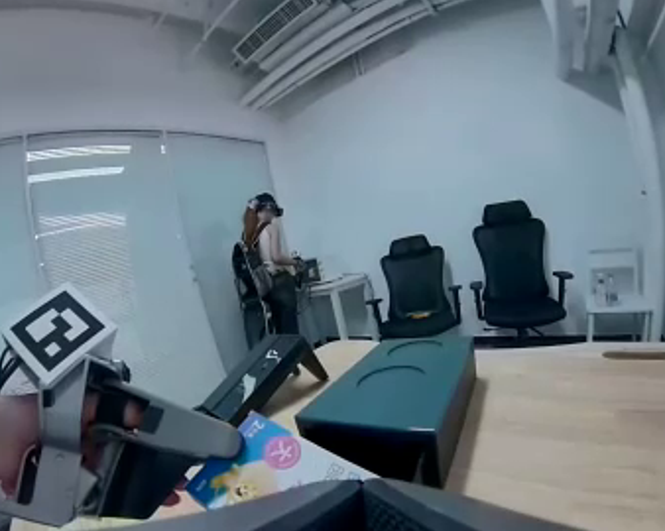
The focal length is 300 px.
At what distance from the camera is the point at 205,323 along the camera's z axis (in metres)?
2.56

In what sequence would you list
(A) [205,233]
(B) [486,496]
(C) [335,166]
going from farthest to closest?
(C) [335,166] > (A) [205,233] > (B) [486,496]

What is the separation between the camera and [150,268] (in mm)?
2288

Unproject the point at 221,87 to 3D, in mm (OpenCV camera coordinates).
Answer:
(-1151, -1871, 2944)

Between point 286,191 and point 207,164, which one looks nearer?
point 207,164

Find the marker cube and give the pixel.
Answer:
[56, 333]

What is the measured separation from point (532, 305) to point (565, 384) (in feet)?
5.64

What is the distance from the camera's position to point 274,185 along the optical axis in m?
3.33

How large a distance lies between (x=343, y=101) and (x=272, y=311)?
2.12 meters

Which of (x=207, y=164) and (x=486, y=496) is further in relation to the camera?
(x=207, y=164)

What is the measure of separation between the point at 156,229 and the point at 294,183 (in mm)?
1510

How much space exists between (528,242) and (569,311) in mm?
625

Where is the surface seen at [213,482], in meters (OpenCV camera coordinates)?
(-0.095, 0.157, 0.179)

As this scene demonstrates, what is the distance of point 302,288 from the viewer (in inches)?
102.55

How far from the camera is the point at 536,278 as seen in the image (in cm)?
186.9

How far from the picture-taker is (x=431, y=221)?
8.050 ft

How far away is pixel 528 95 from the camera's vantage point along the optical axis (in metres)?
1.87

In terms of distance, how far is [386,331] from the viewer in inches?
80.20
